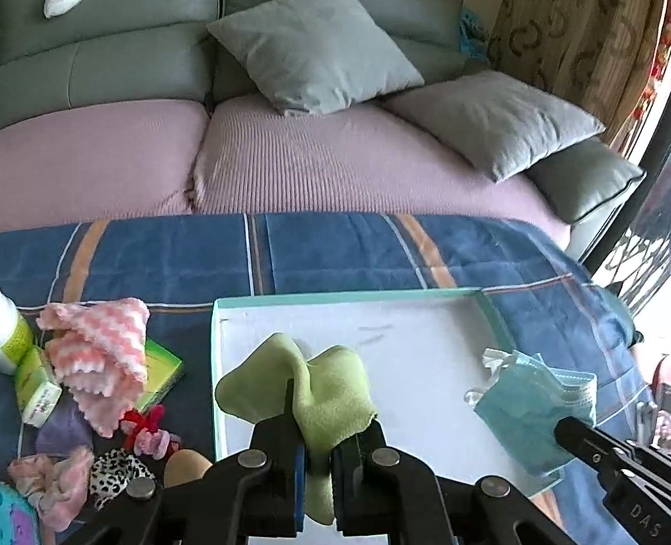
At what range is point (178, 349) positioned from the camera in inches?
11.78

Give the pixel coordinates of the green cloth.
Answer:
[312,387]

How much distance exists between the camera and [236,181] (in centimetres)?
52.9

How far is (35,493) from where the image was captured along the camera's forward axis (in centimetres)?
15.2

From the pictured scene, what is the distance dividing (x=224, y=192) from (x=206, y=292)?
0.223 m

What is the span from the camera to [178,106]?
759mm

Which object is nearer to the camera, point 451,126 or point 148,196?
point 148,196

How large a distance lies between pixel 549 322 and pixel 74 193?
2.338 feet

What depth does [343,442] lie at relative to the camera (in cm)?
8.4

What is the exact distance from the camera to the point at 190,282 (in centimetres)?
35.5

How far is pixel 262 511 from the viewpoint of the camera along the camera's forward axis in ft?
0.199

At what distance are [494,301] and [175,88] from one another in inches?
35.34

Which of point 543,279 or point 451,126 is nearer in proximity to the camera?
point 543,279

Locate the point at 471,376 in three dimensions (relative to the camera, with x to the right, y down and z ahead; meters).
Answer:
(0.141, 0.104, 0.334)

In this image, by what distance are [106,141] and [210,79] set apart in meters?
0.399

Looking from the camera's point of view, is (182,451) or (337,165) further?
(337,165)

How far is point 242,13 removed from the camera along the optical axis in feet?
2.282

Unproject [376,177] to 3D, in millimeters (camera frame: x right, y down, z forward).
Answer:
(69, -159, 582)
